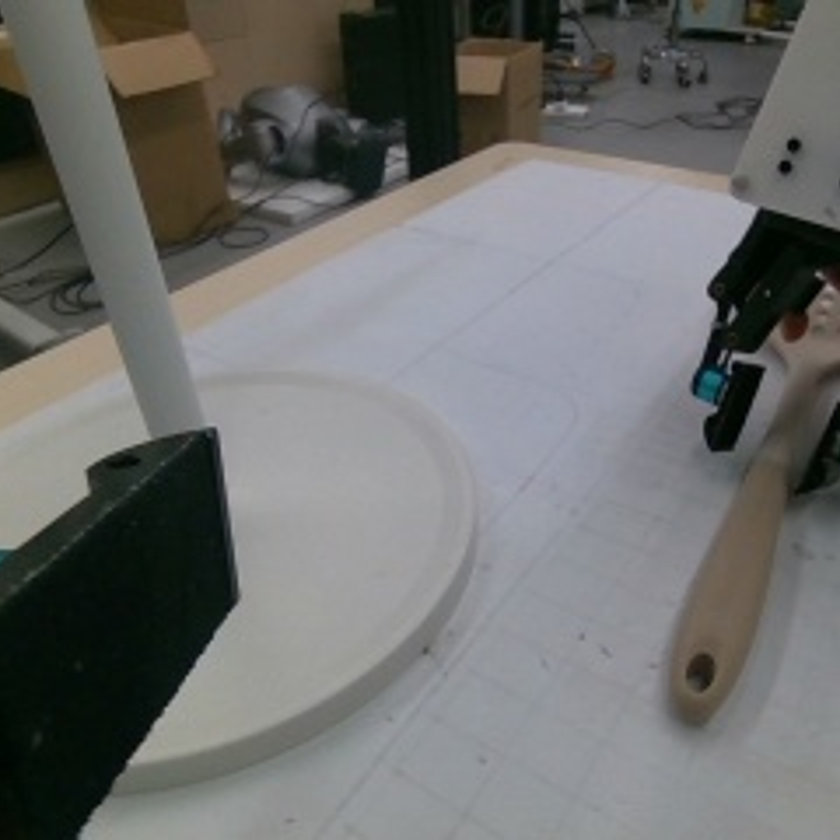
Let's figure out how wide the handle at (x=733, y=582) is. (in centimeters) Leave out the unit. 2.3
